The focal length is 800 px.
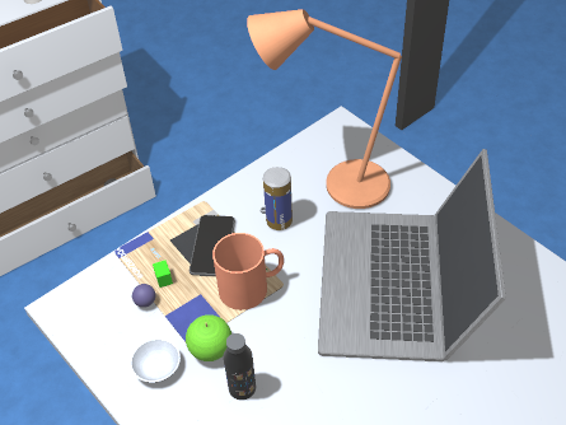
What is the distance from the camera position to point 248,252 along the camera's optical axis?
147.8cm

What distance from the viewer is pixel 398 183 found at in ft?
5.456

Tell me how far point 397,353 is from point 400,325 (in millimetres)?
57

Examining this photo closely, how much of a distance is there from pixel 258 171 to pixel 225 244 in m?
0.295

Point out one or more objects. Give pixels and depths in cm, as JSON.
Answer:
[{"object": "laptop", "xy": [412, 276], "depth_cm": 148.9}, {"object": "bowl", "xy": [155, 360], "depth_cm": 140.3}, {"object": "bottle", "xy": [239, 368], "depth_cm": 127.5}, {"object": "can", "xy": [277, 197], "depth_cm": 151.3}]

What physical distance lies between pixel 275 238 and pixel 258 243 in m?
0.149

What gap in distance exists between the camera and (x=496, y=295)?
1.243 m

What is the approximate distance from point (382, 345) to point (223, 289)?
299 mm

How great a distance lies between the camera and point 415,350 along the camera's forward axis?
1387 mm

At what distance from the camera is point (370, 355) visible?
1386 mm

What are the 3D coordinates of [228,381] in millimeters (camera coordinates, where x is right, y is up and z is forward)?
(-89, -276, 1323)

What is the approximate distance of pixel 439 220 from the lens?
1554mm

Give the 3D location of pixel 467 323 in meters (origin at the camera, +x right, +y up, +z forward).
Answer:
(0.305, -0.184, 1.318)

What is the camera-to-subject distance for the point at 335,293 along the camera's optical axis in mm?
1472

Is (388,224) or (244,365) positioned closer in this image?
(244,365)

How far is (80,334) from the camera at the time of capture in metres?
1.449
